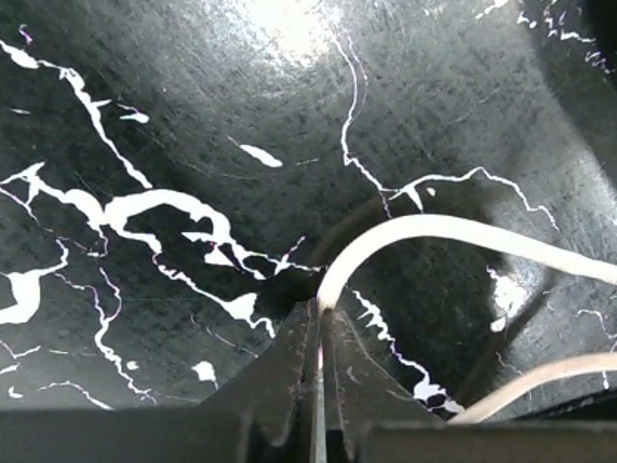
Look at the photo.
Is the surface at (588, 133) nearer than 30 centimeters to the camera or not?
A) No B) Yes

B)

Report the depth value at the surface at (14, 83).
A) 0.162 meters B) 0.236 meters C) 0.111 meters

C)

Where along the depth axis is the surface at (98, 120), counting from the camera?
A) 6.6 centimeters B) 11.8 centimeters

B)

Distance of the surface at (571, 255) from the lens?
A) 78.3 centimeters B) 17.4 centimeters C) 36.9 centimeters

B)

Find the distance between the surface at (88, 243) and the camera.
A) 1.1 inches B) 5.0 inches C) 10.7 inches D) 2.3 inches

B)

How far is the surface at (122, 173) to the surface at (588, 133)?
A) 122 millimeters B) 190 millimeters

A)

